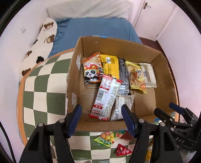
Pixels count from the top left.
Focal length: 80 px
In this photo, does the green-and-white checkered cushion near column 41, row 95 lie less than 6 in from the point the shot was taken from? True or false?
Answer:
false
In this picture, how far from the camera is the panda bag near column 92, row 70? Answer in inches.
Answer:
9.2 in
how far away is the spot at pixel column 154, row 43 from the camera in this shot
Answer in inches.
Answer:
59.3 in
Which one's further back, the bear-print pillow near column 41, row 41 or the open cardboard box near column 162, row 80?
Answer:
the bear-print pillow
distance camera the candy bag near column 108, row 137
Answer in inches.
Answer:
8.3 in
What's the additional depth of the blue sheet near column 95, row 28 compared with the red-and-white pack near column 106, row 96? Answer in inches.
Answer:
24.4 in
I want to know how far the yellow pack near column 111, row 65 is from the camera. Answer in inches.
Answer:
9.5 in
